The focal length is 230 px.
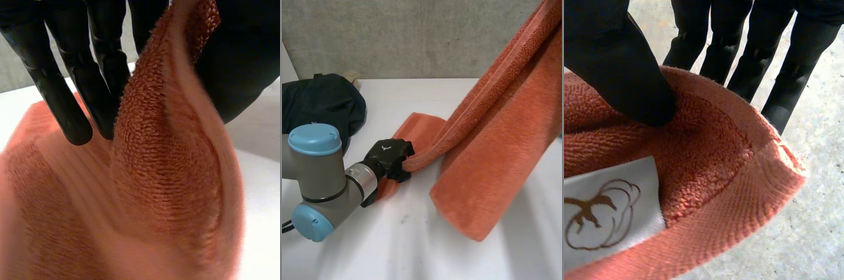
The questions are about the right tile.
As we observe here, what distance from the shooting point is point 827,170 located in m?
0.76

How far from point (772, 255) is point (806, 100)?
51.8 centimetres

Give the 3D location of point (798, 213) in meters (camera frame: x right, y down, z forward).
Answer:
(0.298, 0.230, 0.731)

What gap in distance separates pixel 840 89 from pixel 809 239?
51.2 centimetres

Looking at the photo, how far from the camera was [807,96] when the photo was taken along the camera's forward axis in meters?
0.80

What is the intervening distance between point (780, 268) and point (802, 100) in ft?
1.79

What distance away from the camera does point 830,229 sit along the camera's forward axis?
72.5cm

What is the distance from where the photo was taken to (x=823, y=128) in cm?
77.8

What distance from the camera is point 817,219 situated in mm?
729

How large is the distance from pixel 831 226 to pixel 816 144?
259mm

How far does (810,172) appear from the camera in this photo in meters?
0.76

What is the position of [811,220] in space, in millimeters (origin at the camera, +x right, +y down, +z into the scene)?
(338, 252, 727)

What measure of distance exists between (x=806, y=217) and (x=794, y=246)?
96 millimetres

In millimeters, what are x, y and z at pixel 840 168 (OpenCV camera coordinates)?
(442, 92, 758)

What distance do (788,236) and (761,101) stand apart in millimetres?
447

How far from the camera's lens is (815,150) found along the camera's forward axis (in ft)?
2.51

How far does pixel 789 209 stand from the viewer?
73.6 cm

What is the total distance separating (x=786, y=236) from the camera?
0.72 meters
